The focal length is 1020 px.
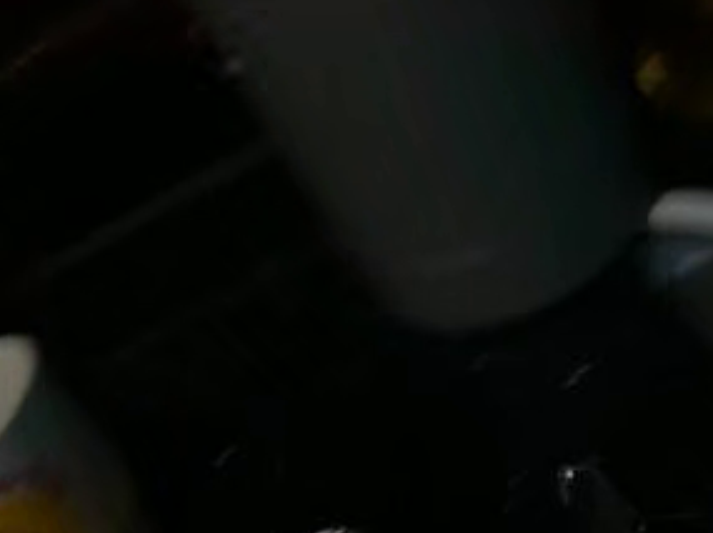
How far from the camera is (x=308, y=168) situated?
1.131ft

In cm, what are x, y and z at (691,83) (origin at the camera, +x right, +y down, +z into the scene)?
(12.9, -7.0, 40.2)

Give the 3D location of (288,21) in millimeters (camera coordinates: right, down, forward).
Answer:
(-19, -70, 301)

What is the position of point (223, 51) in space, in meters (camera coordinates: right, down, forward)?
(-0.042, -0.067, 0.330)

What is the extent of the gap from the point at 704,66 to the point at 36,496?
0.285 m

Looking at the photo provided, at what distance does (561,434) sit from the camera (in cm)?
31.2

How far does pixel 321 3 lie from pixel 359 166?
0.056m

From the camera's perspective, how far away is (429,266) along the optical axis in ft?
1.143

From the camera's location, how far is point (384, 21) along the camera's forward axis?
300mm

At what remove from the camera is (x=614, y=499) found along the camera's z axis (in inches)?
3.72

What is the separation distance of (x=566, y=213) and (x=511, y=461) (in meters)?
0.086

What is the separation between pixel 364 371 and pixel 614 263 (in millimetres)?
98

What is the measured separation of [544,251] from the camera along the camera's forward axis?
0.346m

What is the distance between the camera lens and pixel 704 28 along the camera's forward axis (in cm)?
38.6

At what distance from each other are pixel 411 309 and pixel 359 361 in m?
0.034

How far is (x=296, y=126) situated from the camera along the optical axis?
1.087 feet

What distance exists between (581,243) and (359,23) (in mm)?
110

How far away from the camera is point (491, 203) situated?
1.098ft
